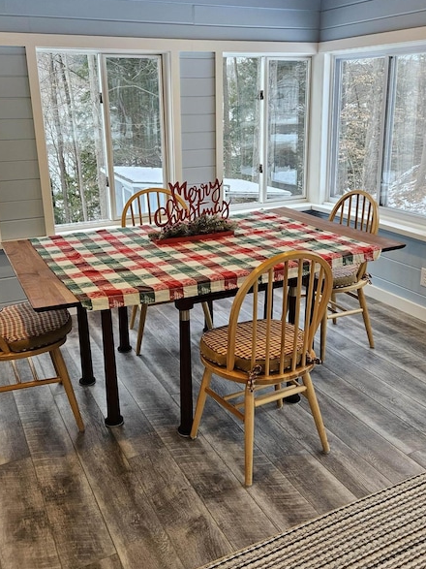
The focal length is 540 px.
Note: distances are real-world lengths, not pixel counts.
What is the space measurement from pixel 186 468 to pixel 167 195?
194 cm

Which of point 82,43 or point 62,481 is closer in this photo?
point 62,481

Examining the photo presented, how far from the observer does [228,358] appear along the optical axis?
2225 mm

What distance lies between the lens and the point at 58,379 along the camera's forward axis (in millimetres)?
2534

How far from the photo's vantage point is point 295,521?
2.09 metres

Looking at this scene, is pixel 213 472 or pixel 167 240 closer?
pixel 213 472

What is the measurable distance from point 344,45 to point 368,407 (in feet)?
9.17

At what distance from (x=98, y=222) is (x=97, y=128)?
0.69m

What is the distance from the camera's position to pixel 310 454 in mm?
2459

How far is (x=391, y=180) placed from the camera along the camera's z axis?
404 cm

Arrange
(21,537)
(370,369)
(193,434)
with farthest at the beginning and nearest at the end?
(370,369), (193,434), (21,537)

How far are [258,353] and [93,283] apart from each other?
74 centimetres

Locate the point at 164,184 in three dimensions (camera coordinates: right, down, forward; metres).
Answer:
(-0.38, -0.78, 4.22)

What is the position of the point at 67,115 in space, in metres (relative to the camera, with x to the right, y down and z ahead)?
(-1.03, -1.19, 3.77)

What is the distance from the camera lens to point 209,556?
1.95 metres

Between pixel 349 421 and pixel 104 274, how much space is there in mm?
1367

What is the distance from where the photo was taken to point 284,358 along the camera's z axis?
221 centimetres

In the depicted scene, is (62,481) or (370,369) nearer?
(62,481)

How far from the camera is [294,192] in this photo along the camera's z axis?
15.7 ft

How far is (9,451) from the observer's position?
2524mm

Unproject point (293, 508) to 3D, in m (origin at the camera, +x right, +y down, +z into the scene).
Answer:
(0.31, 0.85, 2.15)

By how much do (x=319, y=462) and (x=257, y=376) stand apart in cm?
50

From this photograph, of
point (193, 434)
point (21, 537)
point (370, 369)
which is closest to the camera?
point (21, 537)
